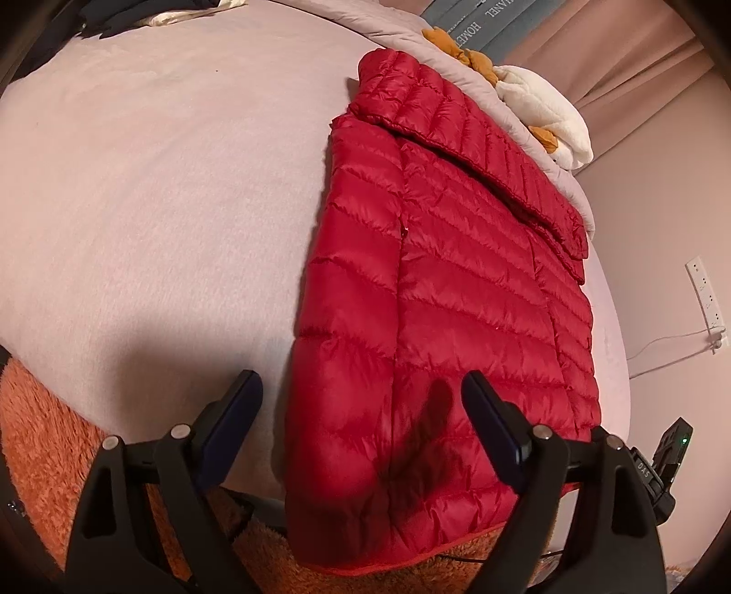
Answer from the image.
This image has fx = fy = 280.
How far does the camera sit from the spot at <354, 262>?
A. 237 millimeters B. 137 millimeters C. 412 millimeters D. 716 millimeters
B
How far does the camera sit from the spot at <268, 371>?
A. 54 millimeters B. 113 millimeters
B
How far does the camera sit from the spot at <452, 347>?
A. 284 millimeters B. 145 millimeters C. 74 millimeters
B
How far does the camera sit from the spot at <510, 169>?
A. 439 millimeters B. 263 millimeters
B
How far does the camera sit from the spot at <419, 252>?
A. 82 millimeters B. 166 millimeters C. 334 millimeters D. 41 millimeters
B
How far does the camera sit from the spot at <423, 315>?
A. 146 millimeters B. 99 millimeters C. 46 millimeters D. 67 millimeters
A
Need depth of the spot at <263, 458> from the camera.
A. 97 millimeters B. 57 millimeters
A
